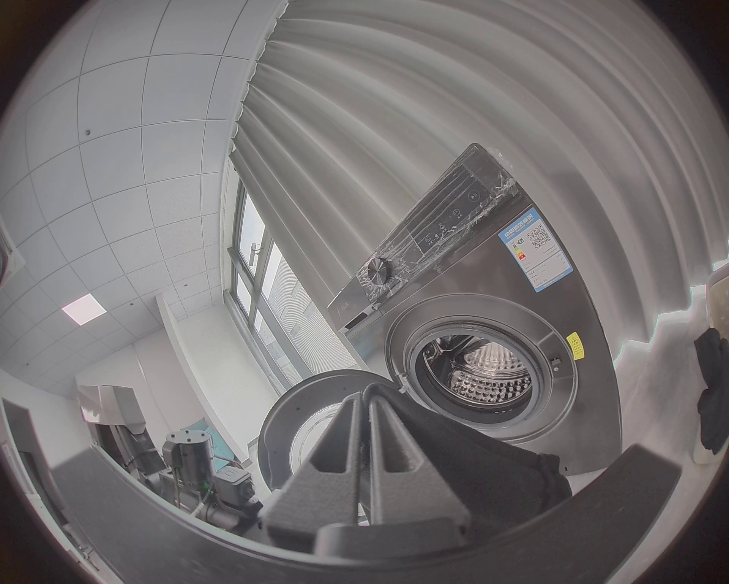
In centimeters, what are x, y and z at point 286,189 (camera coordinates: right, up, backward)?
(-49.6, 64.7, -112.7)

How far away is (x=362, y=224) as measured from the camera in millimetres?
938

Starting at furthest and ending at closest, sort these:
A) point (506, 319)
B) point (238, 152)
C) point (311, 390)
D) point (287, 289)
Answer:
point (287, 289)
point (238, 152)
point (311, 390)
point (506, 319)

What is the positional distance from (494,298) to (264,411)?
4095 mm

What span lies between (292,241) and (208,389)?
338.4 centimetres

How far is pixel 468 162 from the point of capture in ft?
0.794

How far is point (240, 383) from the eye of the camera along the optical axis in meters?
3.095

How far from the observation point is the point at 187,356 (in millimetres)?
2567

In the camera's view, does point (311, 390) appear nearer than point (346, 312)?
Yes

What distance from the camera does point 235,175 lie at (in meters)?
1.874

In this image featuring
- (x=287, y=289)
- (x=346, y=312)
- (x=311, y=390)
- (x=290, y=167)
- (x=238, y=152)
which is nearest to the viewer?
(x=311, y=390)

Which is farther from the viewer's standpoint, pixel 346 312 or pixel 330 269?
pixel 330 269

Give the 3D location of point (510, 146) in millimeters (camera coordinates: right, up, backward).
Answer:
(494, 490, -475)

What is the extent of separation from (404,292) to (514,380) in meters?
0.430

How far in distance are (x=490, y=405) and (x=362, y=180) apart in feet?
3.250

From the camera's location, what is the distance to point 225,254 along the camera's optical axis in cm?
279.9

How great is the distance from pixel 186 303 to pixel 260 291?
1.813 metres

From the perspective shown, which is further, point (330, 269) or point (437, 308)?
point (330, 269)

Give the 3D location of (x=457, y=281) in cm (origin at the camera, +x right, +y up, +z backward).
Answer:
(16.2, 1.6, -32.7)

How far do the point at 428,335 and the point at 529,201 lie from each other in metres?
0.314

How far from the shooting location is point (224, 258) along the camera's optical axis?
284.0cm

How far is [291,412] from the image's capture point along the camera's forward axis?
416 millimetres

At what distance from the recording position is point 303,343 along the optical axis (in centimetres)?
243.2
